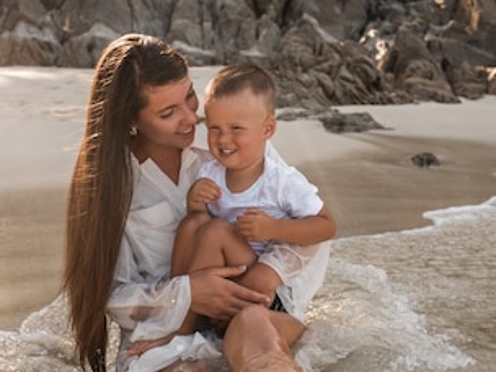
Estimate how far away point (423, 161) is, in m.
7.57
